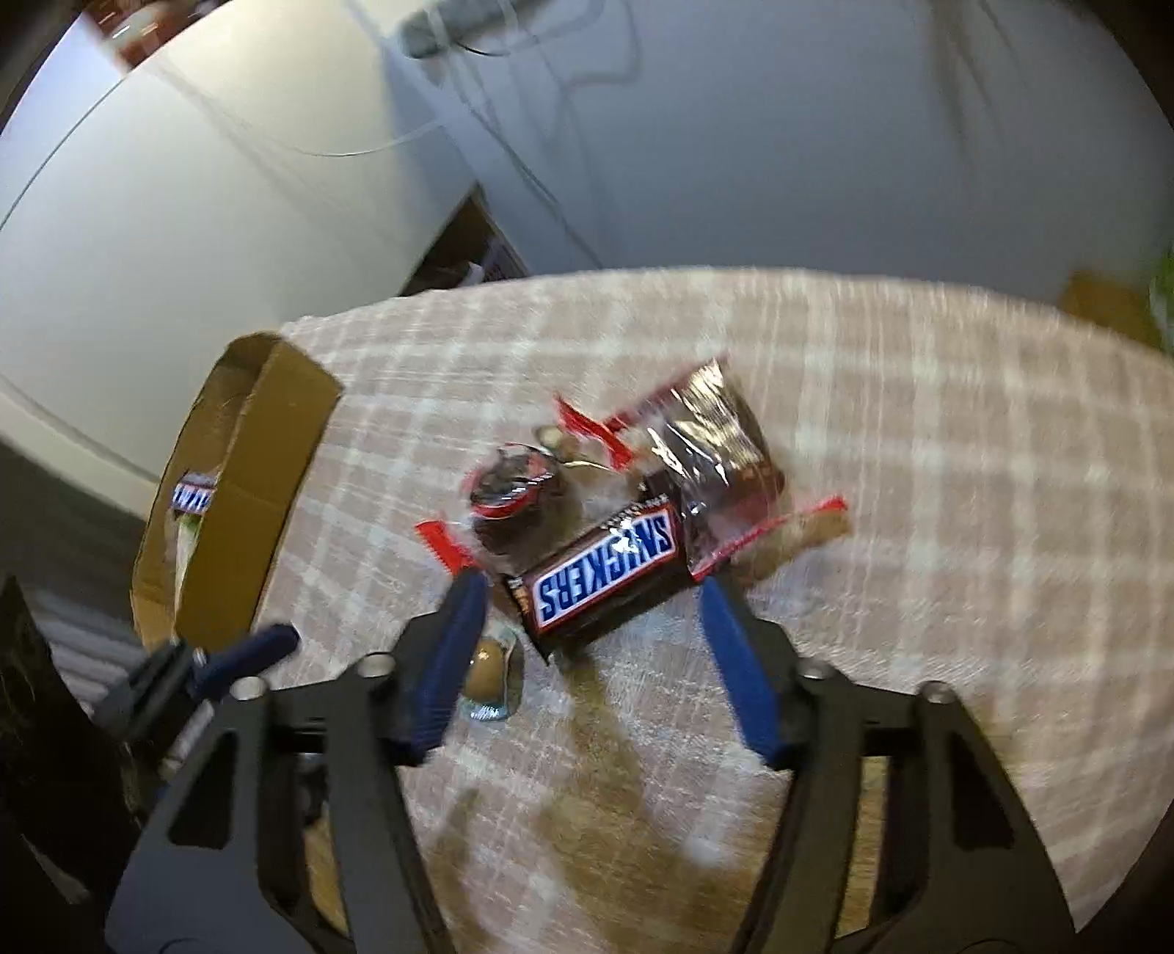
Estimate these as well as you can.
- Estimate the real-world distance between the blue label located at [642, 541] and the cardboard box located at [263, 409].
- I get 0.25 meters.
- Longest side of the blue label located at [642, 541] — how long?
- Maybe 0.05 meters.
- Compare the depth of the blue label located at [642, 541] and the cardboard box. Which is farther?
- The cardboard box is further away.
